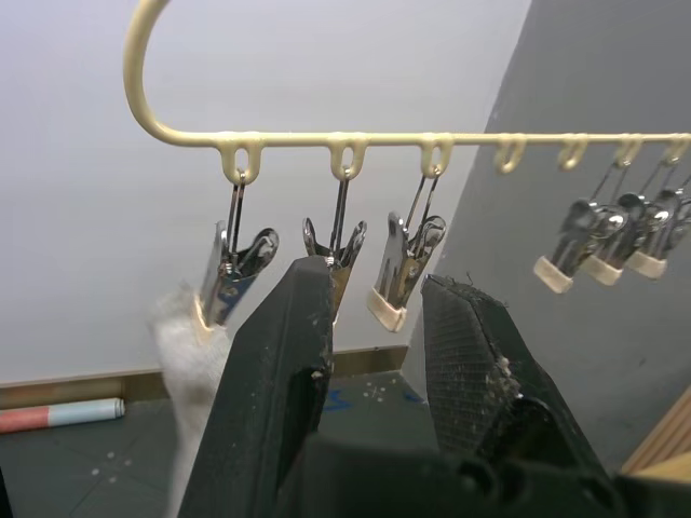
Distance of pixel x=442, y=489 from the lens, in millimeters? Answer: 49
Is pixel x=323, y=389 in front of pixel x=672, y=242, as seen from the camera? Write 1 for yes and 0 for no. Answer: 1
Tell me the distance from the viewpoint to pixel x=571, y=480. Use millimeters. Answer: 49
